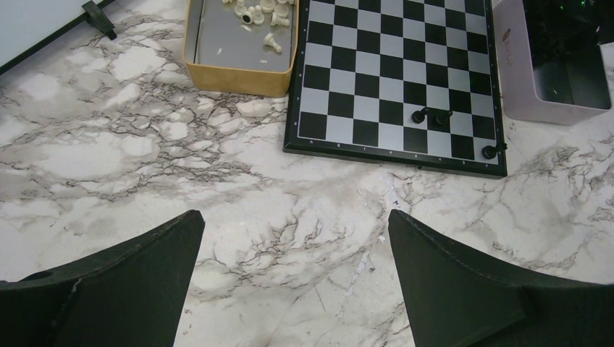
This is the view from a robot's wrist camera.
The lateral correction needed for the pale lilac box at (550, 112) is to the right.
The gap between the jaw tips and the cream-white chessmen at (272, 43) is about 30 centimetres.
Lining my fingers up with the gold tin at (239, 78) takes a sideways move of 7 centimetres to the left.
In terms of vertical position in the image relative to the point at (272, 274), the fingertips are further up.
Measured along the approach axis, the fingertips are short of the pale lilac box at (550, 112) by 24 centimetres.
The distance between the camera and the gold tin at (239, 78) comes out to 34 centimetres.
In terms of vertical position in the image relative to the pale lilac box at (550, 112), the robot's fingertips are further down.
